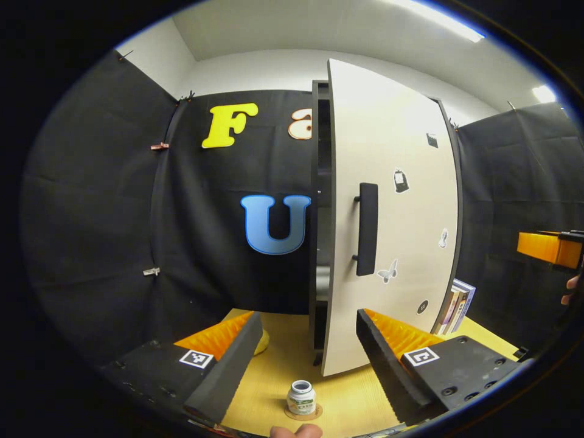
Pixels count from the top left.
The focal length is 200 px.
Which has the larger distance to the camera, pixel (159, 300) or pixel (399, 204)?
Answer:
pixel (159, 300)
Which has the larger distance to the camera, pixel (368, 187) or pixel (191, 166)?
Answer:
pixel (191, 166)
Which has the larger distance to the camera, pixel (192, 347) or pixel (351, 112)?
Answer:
pixel (351, 112)
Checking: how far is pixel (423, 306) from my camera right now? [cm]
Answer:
about 32.7 centimeters
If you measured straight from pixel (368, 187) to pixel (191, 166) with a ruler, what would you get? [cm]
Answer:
about 87.4 centimeters
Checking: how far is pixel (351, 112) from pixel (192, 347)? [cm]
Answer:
about 38.9 centimeters
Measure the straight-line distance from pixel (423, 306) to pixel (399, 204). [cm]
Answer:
about 28.4 centimeters
